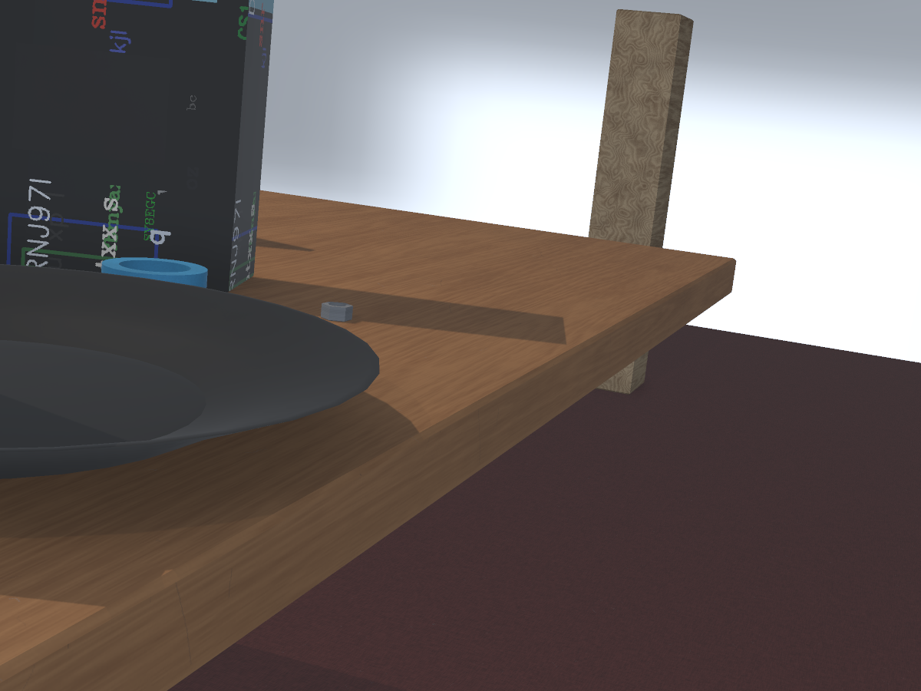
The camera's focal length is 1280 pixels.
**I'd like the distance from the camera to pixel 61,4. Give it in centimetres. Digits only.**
61.8

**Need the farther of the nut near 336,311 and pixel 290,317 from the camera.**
nut near 336,311

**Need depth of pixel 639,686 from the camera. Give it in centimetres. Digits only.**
179.9

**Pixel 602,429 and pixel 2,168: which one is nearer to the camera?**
pixel 2,168

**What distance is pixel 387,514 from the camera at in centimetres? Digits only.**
40.3

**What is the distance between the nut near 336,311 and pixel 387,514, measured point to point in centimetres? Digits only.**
20.9

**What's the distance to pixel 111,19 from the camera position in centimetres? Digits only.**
61.8

